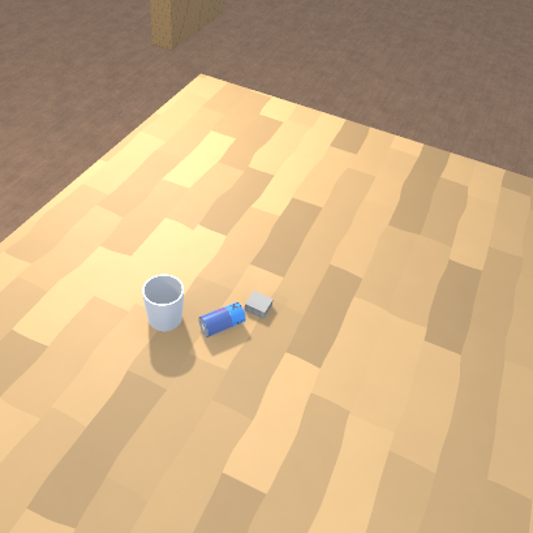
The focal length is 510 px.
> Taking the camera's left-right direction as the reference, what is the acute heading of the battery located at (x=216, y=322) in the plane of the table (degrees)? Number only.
31
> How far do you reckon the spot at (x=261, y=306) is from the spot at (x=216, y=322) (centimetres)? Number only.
6
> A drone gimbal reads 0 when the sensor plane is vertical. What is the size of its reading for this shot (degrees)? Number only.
46
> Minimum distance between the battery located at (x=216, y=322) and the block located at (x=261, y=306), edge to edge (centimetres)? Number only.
1
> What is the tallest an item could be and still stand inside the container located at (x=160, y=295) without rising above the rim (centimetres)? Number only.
5
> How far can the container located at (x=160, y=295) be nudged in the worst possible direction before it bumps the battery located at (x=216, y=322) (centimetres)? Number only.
2
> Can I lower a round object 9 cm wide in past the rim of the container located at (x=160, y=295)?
no
